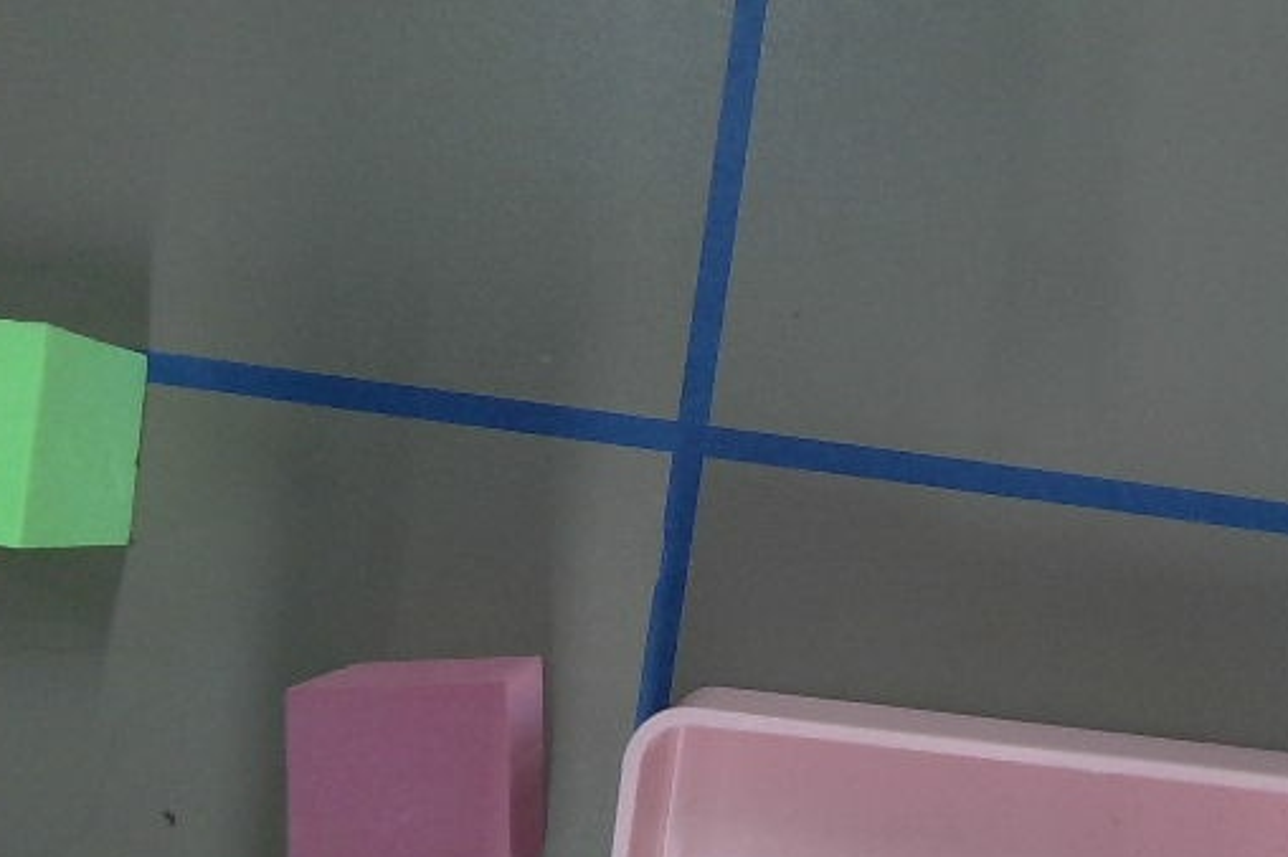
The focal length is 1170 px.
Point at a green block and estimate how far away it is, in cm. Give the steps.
Position in the image: (31, 404)
Endpoints: (15, 547), (39, 322)
Size in pixels = √((39 − 15)² + (547 − 322)²) = 226 px
Actual size ≈ 6.1 cm
Distance = focal length × actual size ÷ size in pixels = 1170 × 6.1 ÷ 226 = 31.6 cm
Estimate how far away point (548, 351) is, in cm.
37.9
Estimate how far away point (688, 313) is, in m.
0.380
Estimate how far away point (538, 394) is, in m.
0.379
